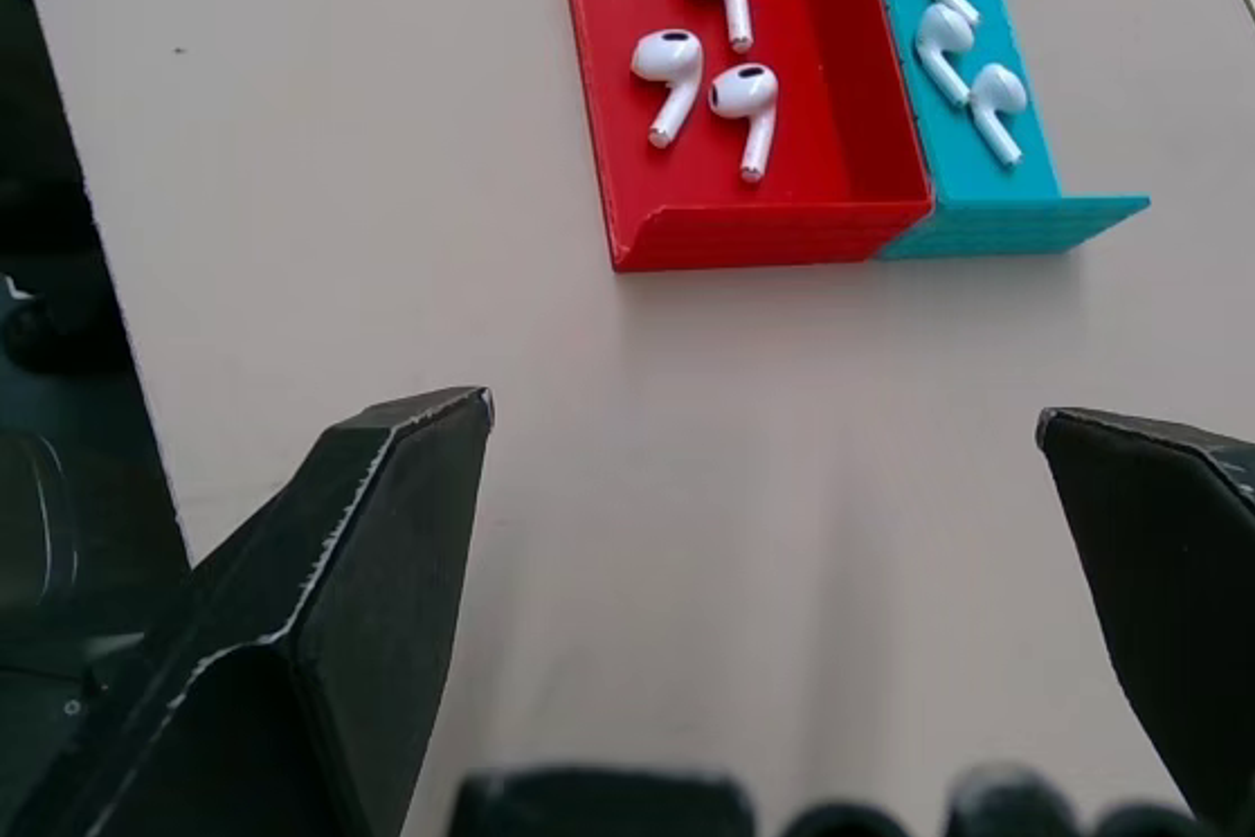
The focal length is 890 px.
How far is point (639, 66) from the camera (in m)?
0.223
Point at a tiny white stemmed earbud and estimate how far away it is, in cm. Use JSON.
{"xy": [666, 57], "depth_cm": 22.1}
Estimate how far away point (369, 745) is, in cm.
6.7
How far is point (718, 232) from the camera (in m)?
0.204
